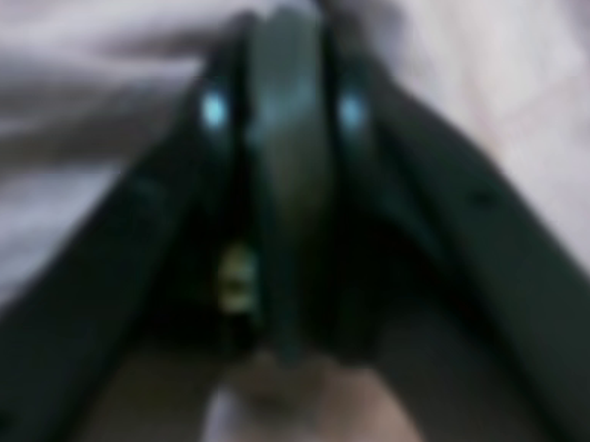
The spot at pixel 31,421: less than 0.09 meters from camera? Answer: yes
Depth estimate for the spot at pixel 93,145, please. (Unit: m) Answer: about 0.121 meters
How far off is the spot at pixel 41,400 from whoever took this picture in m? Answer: about 0.061 meters
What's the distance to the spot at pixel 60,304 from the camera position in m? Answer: about 0.072 meters
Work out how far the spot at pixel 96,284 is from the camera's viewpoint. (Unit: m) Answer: about 0.073 meters
